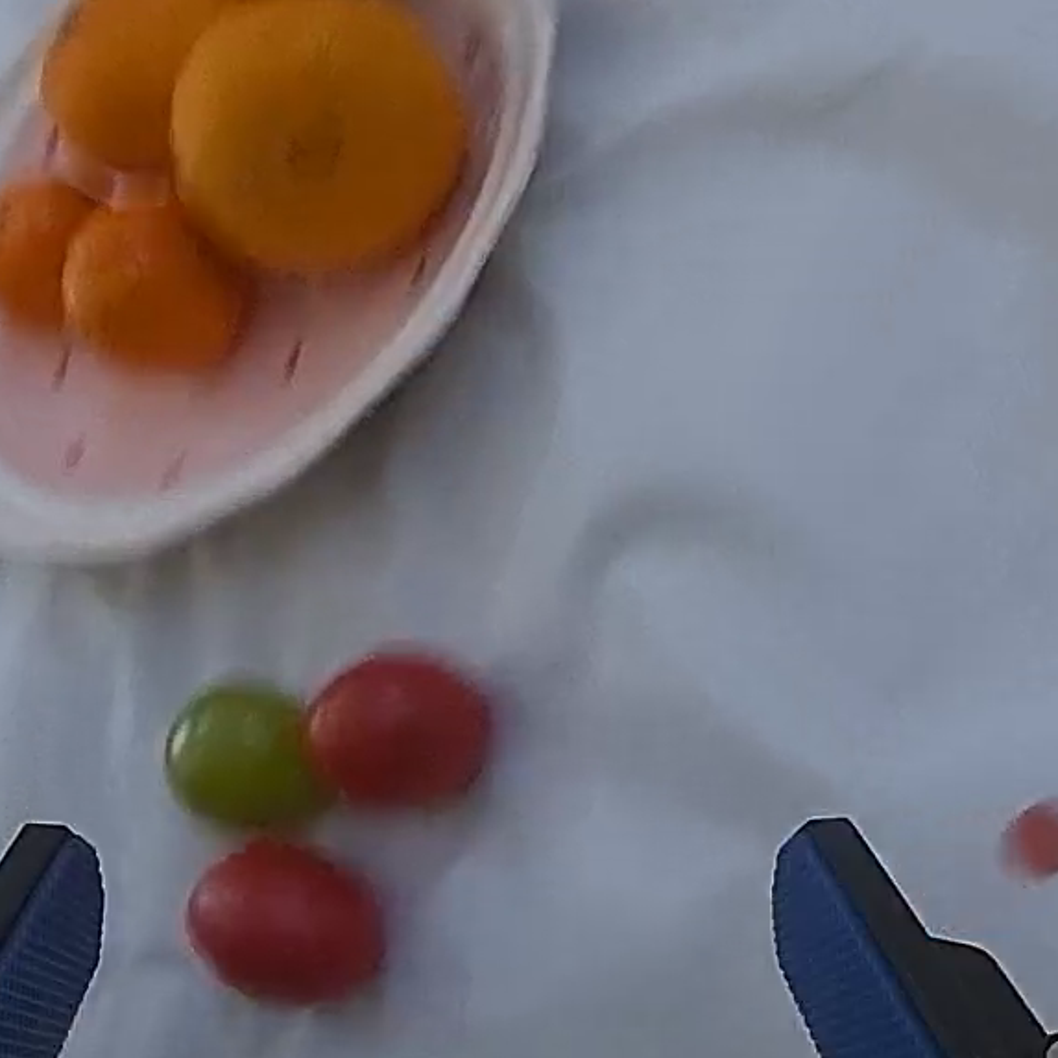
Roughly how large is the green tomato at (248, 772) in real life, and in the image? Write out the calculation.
Physical size ≈ 3.0 cm
Endpoints: (248, 684), (248, 837)
Apparent size = 837 - 684 = 153 px
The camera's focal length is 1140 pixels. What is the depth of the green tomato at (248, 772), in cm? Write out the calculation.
Distance = focal length × physical size / apparent size = 1140 × 3.0 / 153 = 22.4 cm
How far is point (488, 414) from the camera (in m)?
0.22
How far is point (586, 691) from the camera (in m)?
0.20
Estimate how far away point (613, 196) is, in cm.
21.3
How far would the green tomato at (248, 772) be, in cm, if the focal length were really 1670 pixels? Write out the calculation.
Distance = focal length × physical size / apparent size = 1670 × 3.0 / 153 = 32.7 cm
